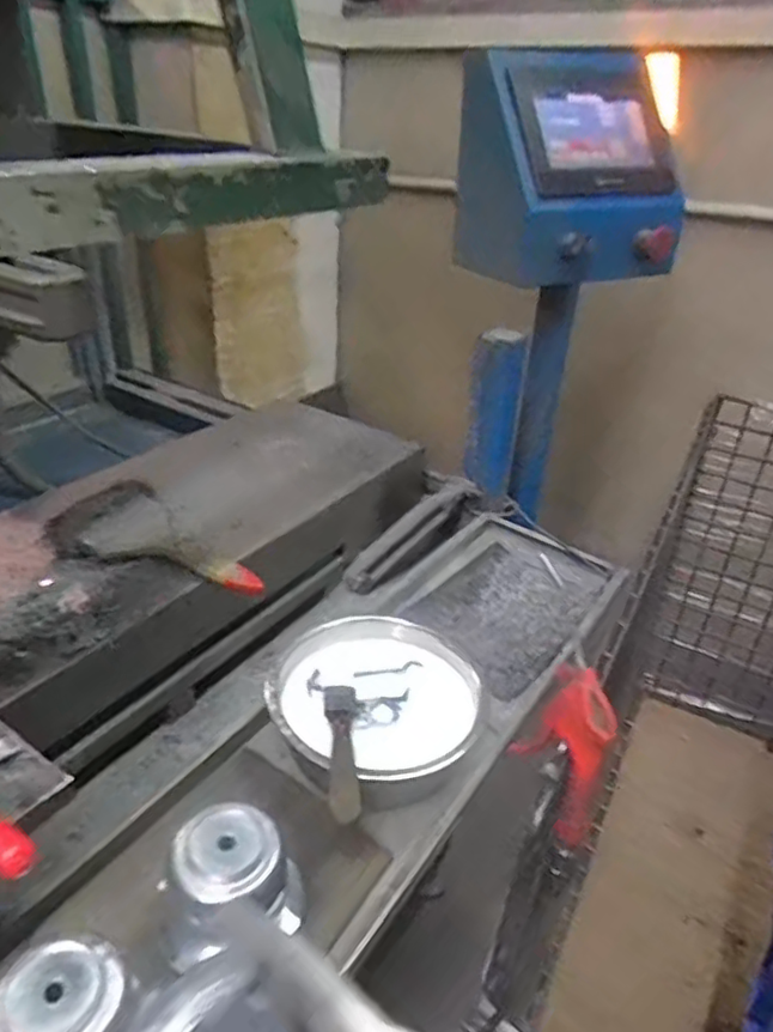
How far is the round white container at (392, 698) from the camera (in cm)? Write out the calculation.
Edge pixels: (266, 703), (483, 703)
Real span ≈ 17.6 cm
Span in the image = 483 - 266 = 217 px
Focal length ≈ 700 px
Distance = focal length × real span / span in the image = 700 × 17.6 / 217 = 56.8 cm
